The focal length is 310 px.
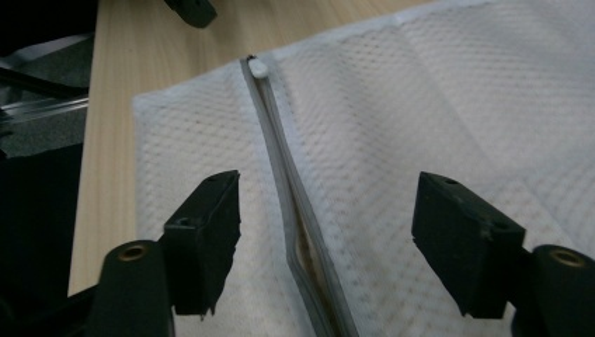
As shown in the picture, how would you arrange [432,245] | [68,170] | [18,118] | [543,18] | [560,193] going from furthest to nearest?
[18,118], [68,170], [543,18], [560,193], [432,245]

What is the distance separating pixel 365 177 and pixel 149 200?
122 millimetres

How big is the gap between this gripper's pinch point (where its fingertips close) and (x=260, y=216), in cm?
6.0

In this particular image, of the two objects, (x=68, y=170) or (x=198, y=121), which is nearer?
(x=198, y=121)

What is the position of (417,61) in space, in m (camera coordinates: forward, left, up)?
(0.205, -0.081, 0.072)

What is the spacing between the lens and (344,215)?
0.514 feet

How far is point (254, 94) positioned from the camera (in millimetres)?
202

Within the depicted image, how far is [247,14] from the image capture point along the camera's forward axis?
0.817ft

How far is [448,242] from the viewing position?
81mm

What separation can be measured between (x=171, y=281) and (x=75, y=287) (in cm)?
11.8

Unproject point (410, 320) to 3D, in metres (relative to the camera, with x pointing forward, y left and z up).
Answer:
(0.132, -0.049, -0.066)

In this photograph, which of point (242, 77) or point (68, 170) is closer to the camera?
point (242, 77)

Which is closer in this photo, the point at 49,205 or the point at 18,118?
the point at 49,205

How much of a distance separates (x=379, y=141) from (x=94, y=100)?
7.76 inches

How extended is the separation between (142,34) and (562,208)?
0.302 meters

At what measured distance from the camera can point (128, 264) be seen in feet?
0.208

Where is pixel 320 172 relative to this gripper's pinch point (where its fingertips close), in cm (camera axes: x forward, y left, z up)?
(5.8, -0.4, 0.4)

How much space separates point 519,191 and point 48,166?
0.320m

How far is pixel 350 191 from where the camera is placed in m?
0.163

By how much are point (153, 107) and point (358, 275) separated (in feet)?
0.553

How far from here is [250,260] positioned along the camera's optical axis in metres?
0.151

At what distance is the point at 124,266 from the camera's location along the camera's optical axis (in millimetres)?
63

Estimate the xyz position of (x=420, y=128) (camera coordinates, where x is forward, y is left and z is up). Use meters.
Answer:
(0.180, -0.073, 0.023)

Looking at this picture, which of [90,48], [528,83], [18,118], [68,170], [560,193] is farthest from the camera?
[90,48]

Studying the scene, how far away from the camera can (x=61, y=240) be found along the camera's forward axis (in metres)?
0.207

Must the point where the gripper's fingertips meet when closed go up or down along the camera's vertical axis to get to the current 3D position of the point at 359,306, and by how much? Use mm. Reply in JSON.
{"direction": "down", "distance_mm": 56}

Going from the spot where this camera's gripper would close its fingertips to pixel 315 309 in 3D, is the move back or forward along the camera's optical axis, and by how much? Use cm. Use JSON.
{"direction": "forward", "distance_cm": 2.5}
